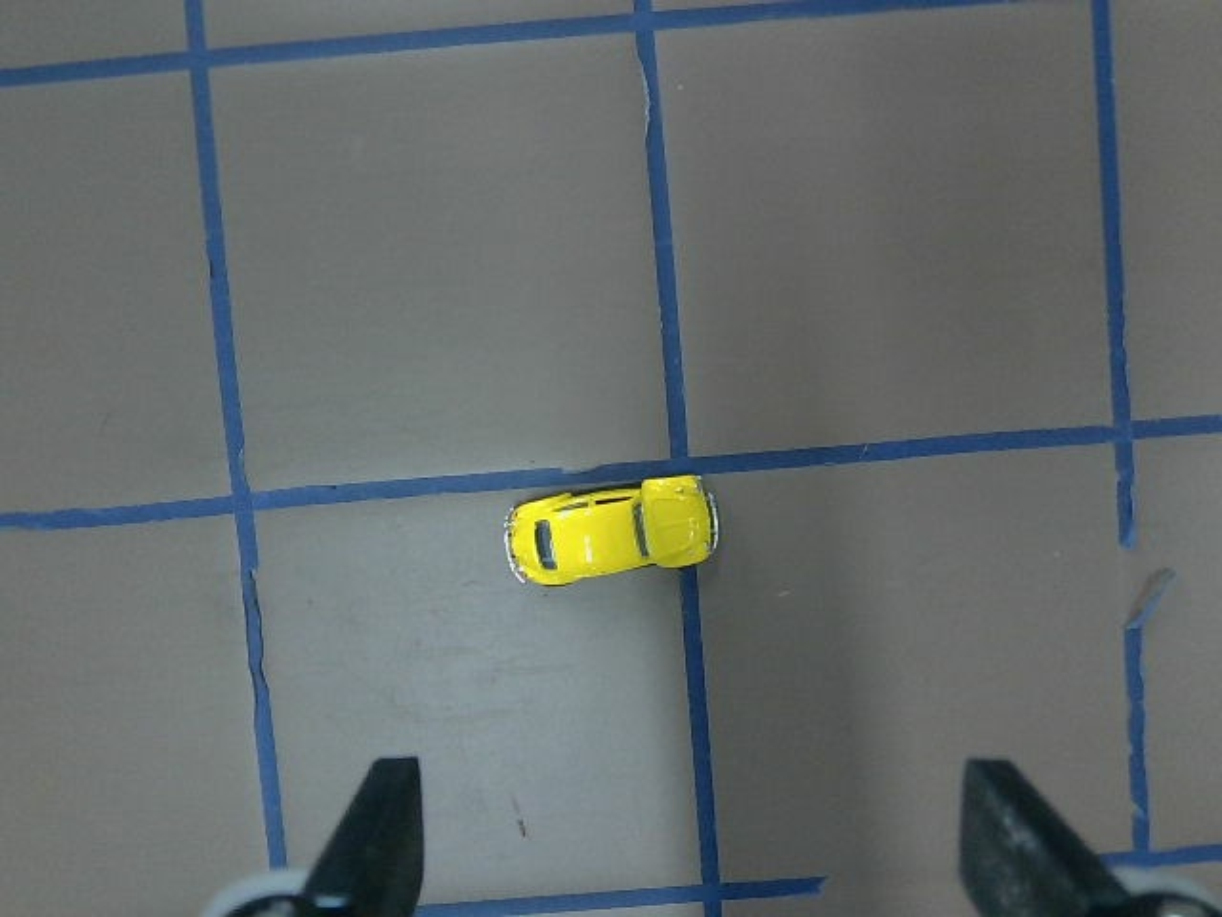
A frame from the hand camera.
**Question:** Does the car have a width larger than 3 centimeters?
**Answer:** yes

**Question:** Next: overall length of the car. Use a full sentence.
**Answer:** The estimate for the length of the car is 11 centimeters.

